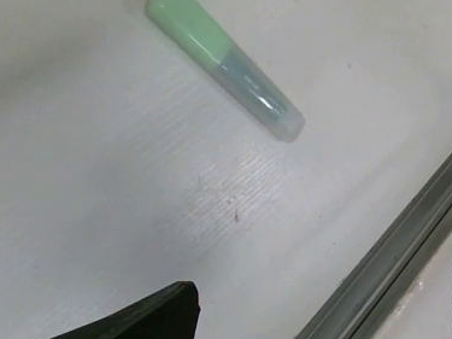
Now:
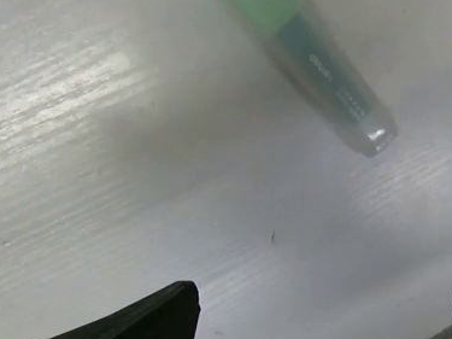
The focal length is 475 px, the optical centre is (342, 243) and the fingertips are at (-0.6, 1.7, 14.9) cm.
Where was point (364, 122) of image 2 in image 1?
[284, 117]
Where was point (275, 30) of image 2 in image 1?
[220, 61]
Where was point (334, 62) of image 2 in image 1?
[259, 78]
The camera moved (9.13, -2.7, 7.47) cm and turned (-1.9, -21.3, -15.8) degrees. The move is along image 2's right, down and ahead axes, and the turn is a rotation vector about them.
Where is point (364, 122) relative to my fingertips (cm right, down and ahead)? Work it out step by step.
Match in image 1: (284, 117)
Lens distortion: small
Corrected for the turn = (284, 117) rotated by (1.9, 21.3, 15.8) degrees = (503, 108)
Parallax in x = 503 − 364 = 139 px
Pixels from centre = 503 − 342 = 161 px
Depth = (focal length × move right − pixels from centre × move ahead) ÷ parallax = (475 × 9.13 − 161 × 7.47) ÷ 139 = (4336.75 − 1202.67) ÷ 139 = 3134.08 ÷ 139 = 22.5 cm
Right of the camera = (x − centre x) × depth ÷ focal length = (364 − 342) × 22.5 ÷ 475 = 1.0 cm
Down from the camera = (y − centre y) × depth ÷ focal length = (122 − 243) × 22.5 ÷ 475 = -5.7 cm
From the fingertips = (right, down, depth) − fingertips = (1.0, -5.7, 22.5) − (-0.6, 1.7, 14.9) = (1.6, -7.4, 7.6) cm
If I closed now, would that point be between the fingertips? no
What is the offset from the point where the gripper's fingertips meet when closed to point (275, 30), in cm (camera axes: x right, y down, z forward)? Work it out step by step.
Match in image 1: (220, 61)
Lens distortion: small
Corrected for the turn = (220, 61) rotated by (1.9, 21.3, 15.8) degrees = (454, 42)
Parallax in x = 454 − 275 = 179 px
Pixels from centre = 454 − 342 = 112 px
Depth = (focal length × move right − pixels from centre × move ahead) ÷ parallax = (475 × 9.13 − 112 × 7.47) ÷ 179 = (4336.75 − 836.64) ÷ 179 = 3500.11 ÷ 179 = 19.6 cm
Right of the camera = (x − centre x) × depth ÷ focal length = (275 − 342) × 19.6 ÷ 475 = -2.8 cm
Down from the camera = (y − centre y) × depth ÷ focal length = (30 − 243) × 19.6 ÷ 475 = -8.8 cm
From the fingertips = (right, down, depth) − fingertips = (-2.8, -8.8, 19.6) − (-0.6, 1.7, 14.9) = (-2.2, -10.5, 4.7) cm
If I closed now, would that point be between the fingertips? no
